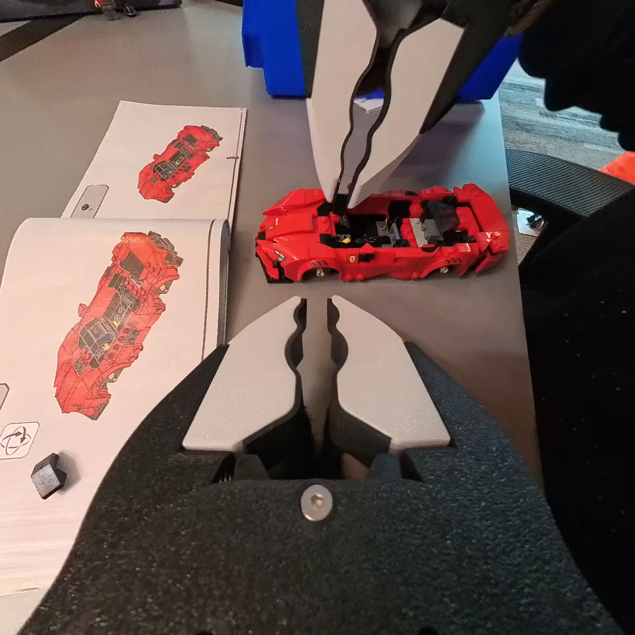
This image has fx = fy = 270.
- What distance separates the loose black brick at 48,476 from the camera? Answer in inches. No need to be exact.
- 5 in.
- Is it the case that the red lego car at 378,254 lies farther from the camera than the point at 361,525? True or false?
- true
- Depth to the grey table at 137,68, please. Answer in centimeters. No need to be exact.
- That's 31 cm.
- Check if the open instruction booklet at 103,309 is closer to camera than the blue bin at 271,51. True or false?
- true
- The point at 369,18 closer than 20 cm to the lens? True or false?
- true
